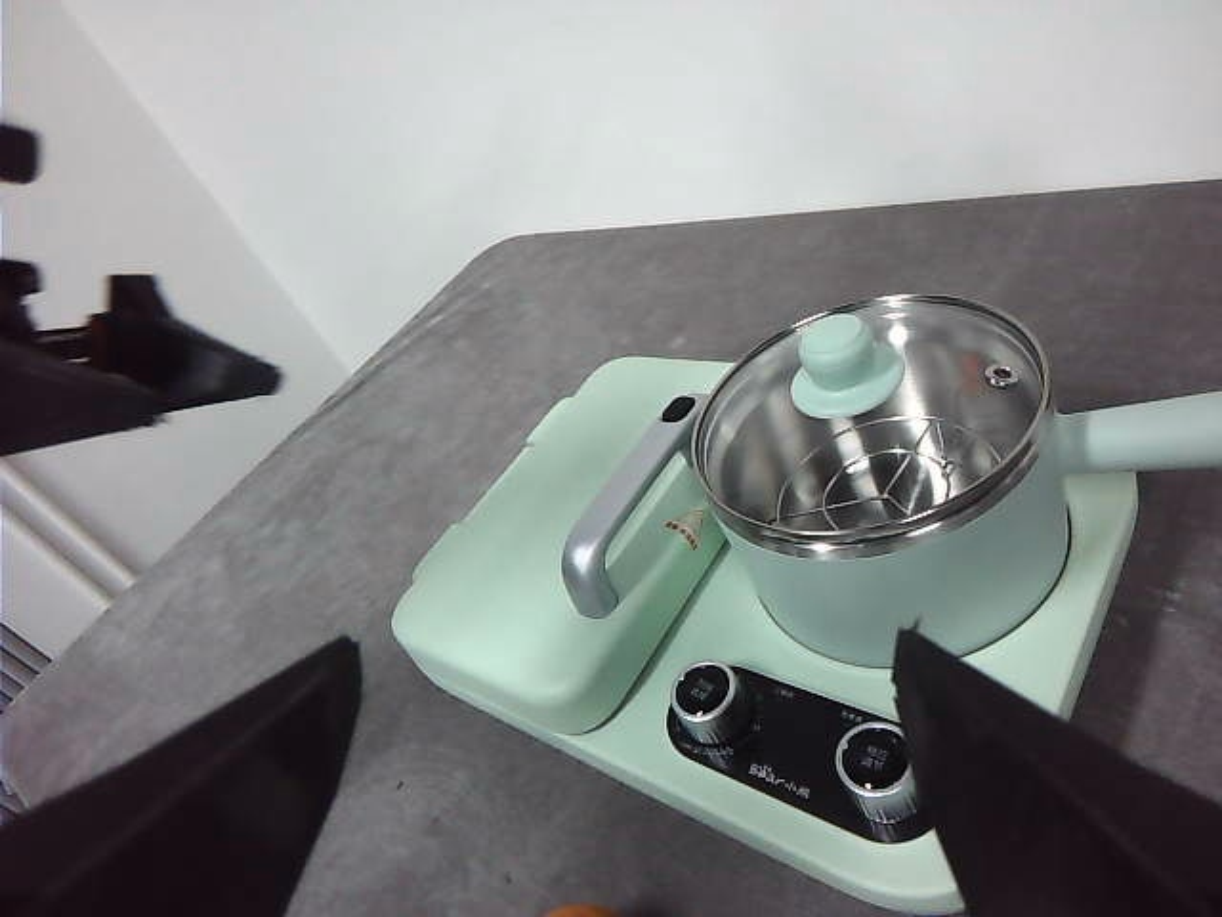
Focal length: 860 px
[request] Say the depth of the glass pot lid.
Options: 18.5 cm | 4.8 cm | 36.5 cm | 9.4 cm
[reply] 36.5 cm
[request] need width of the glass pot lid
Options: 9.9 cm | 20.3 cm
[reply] 9.9 cm
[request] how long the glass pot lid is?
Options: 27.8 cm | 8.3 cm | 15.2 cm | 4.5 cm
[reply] 15.2 cm
